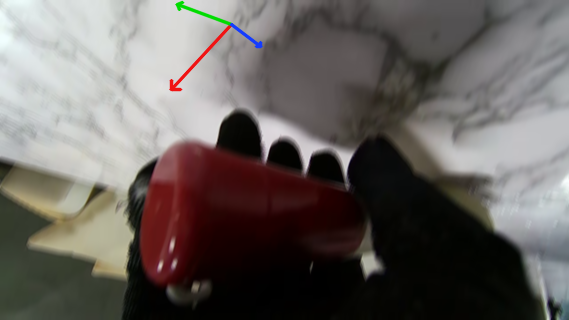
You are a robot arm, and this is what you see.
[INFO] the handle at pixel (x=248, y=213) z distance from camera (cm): 5.6
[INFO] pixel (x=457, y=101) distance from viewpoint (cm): 10.3
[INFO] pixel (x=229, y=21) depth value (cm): 9.0
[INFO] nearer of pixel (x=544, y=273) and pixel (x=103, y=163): pixel (x=103, y=163)
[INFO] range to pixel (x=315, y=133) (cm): 14.9
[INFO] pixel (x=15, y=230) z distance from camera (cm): 43.6
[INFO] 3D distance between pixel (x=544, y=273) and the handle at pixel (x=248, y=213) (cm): 58.8
